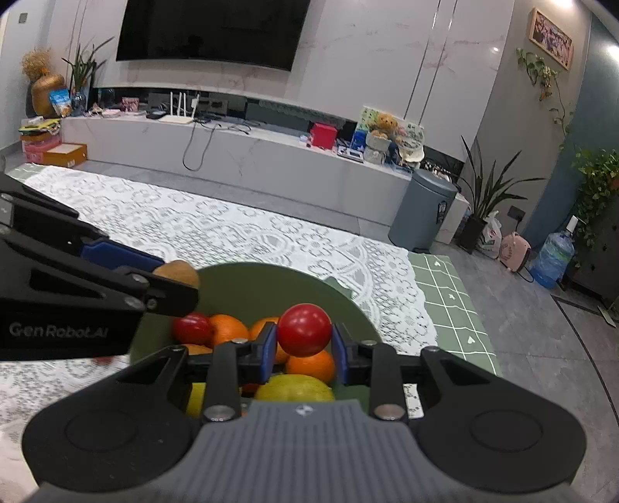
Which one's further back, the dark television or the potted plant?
The potted plant
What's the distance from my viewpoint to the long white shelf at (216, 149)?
Approximately 1.45 m
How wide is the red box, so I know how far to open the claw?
Approximately 0.14 m
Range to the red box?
Approximately 1.49 m
